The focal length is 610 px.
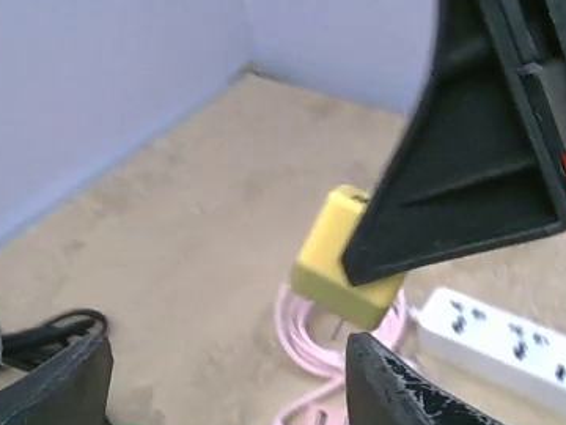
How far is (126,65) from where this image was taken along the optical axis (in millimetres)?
763

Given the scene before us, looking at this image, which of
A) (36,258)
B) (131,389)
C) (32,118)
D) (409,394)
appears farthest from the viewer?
(32,118)

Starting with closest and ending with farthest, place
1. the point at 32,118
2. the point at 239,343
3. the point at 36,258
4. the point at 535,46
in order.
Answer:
the point at 535,46 → the point at 239,343 → the point at 36,258 → the point at 32,118

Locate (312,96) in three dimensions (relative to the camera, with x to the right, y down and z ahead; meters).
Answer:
(0.039, -0.158, 0.855)

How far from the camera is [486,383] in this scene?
0.486 metres

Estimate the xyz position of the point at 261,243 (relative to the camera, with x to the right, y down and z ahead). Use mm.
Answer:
(-22, 32, 628)

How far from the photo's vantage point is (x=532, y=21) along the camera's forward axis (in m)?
0.191

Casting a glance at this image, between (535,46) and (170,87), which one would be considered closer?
(535,46)

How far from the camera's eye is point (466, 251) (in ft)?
0.710

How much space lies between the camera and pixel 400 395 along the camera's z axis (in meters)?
0.103

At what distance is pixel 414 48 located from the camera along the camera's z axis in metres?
0.785

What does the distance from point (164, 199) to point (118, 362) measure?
0.755 feet

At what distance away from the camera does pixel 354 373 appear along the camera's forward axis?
132 millimetres

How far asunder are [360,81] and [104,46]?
346 mm

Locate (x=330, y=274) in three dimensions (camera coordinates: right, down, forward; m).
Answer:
(0.019, 0.025, 0.241)

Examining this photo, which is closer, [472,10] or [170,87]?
[472,10]

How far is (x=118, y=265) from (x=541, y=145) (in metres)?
0.496

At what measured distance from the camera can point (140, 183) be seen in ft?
2.380

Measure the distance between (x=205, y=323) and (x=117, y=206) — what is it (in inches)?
8.41

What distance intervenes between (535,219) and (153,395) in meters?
0.376

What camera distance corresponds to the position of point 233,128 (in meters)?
0.806

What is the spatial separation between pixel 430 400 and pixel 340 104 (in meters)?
0.757
